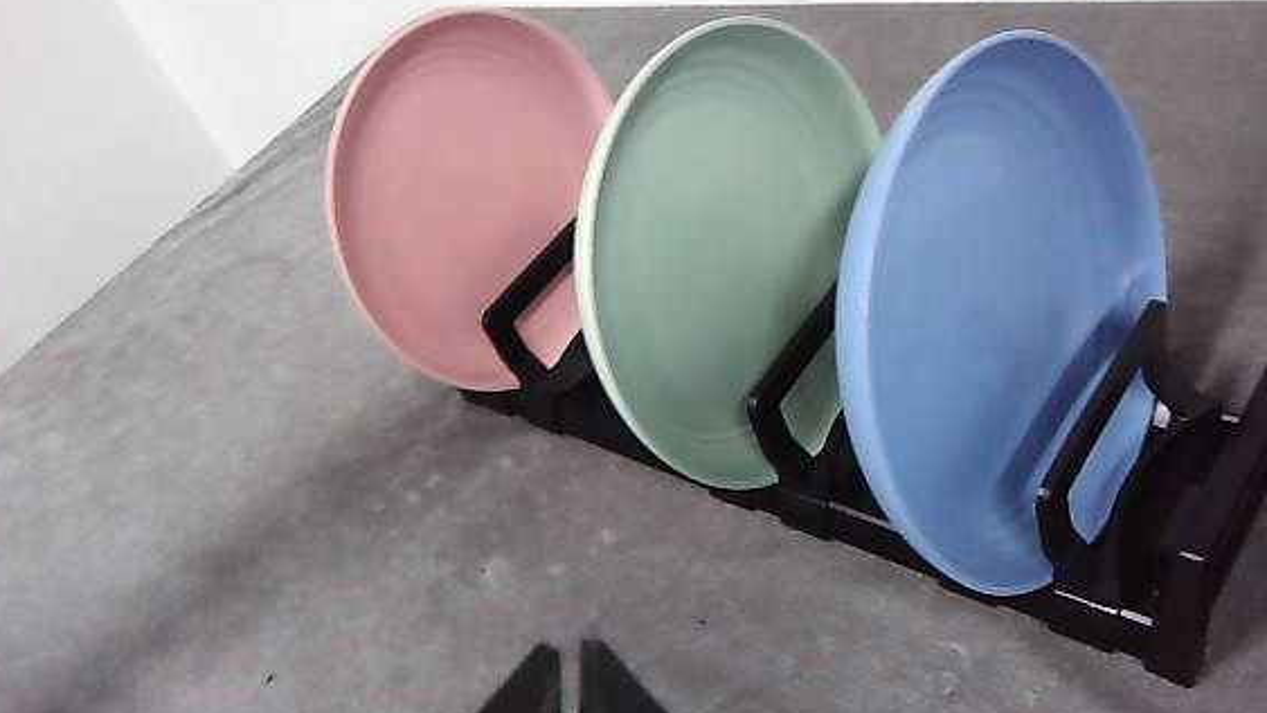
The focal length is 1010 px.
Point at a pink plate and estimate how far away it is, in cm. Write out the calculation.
Location: (453, 192)
Edges: (394, 346), (507, 12)
Span in pixels = √((507 − 394)² + (346 − 12)²) = 353 px
Real span ≈ 18.7 cm
Distance = focal length × real span / span in pixels = 1010 × 18.7 / 353 = 53.5 cm
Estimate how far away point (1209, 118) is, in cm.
54.8
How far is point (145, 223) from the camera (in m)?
1.626
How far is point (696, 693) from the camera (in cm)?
43.3
